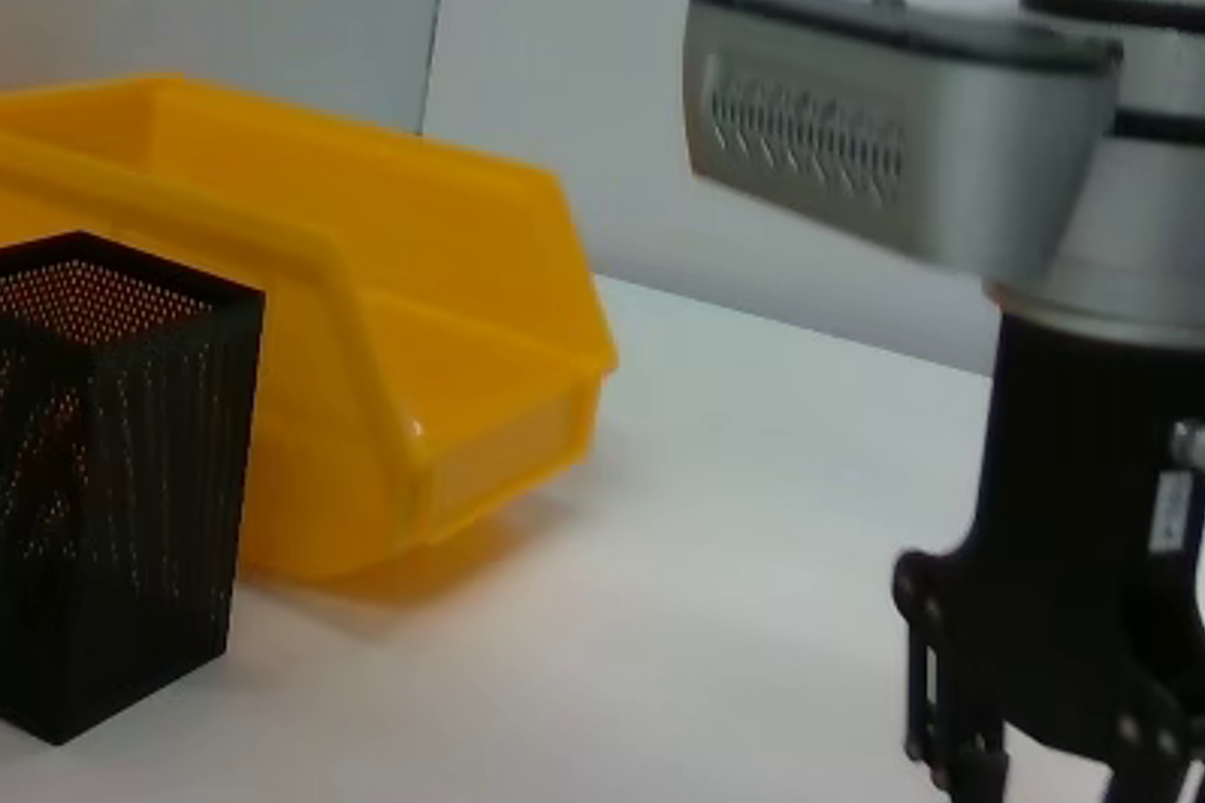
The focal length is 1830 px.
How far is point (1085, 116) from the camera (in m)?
0.348
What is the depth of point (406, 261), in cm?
68.3
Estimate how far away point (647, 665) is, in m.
0.560
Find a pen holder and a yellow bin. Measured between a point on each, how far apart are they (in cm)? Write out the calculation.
Pen holder: at (70, 399), depth ~ 45.6 cm
Yellow bin: at (433, 324), depth ~ 67.6 cm
Gap in the image plane ~ 9.9 cm
Depth gap = 67.6 - 45.6 = 22.0 cm
Distance = sqrt(gap in the image plane**2 + depth gap**2) = sqrt(9.9**2 + 22.0**2) = 24.1 cm
